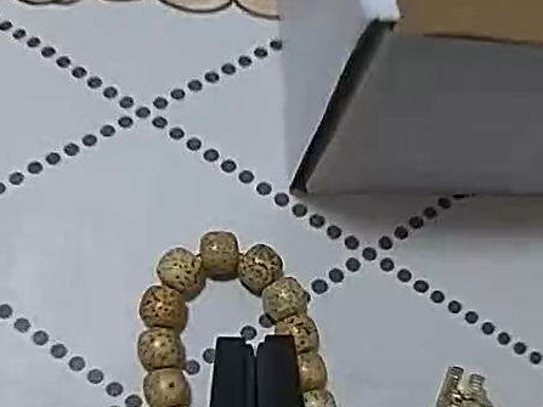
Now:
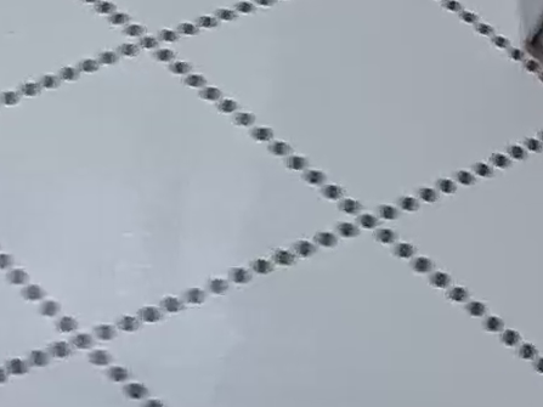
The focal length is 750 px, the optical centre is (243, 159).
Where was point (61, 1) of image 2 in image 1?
out of view
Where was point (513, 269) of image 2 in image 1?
out of view
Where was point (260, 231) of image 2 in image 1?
out of view
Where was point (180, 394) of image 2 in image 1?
out of view
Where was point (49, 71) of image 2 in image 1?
out of view
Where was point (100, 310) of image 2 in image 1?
out of view
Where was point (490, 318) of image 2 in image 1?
out of view
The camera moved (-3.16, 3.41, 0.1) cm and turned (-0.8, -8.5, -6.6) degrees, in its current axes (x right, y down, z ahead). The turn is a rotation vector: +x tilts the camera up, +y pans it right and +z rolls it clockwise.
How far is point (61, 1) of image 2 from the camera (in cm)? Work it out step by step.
Same point in image 1: out of view, so can't triangulate
Depth ≈ 17.0 cm
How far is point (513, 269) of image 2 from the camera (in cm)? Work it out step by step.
Same point in image 1: out of view, so can't triangulate
Depth ≈ 14.9 cm
